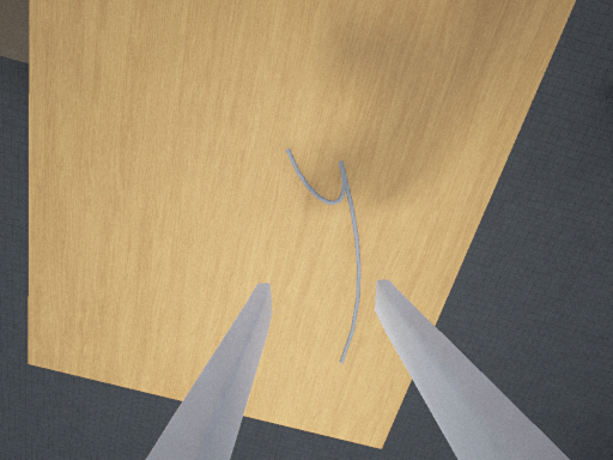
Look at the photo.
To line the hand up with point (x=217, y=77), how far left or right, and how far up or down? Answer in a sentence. Before approaching point (x=217, y=77), the arm must first move 12.3 cm to the left and 19.3 cm up.
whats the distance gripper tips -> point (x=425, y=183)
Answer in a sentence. The distance separating point (x=425, y=183) from the fingertips is 25.2 cm.
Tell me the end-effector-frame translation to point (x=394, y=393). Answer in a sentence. Seen from the gripper's frame, the fingertips reach point (x=394, y=393) by moving 13.8 cm to the right, 28.5 cm down and 17.8 cm forward.
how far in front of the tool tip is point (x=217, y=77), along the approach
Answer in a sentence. The gripper's remaining advance to be level with point (x=217, y=77) is 20.7 cm.
